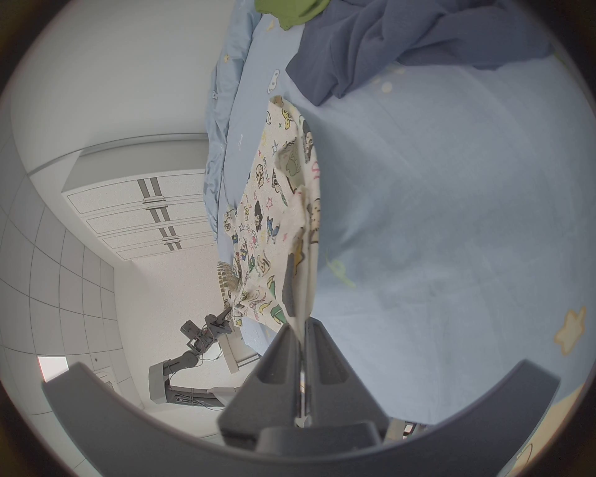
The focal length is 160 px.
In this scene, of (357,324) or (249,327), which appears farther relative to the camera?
(249,327)

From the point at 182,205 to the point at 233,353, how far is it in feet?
9.67

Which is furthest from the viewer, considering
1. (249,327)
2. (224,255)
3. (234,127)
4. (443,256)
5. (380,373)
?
(224,255)

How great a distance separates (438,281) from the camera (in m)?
0.09

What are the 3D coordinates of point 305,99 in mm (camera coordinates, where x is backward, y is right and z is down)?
(-172, 11, -184)

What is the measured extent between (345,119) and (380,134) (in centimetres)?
4.5

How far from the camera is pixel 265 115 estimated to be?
0.891 feet

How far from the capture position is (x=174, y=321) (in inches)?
86.05

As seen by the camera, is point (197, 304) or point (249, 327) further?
point (197, 304)

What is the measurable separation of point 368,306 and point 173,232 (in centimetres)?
235.4

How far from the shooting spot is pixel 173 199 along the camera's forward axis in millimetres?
1366

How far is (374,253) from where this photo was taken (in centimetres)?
13.5

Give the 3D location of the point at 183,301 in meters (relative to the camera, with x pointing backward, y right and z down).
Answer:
(-2.317, -1.964, 1.089)

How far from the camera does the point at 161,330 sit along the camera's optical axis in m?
2.03

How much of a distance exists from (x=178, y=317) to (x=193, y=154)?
260.9cm

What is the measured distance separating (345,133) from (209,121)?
2.943ft

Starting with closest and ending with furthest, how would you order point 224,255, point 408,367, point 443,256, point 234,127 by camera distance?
point 443,256 → point 408,367 → point 234,127 → point 224,255

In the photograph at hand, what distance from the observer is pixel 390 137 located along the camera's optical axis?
10.3 cm

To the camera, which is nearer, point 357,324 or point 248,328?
point 357,324

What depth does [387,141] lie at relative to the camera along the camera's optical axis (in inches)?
4.17

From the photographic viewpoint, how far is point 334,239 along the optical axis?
0.578ft

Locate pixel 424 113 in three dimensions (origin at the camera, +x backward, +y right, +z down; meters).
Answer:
(-0.076, 0.089, -0.087)

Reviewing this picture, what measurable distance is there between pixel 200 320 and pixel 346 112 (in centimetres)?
328.5
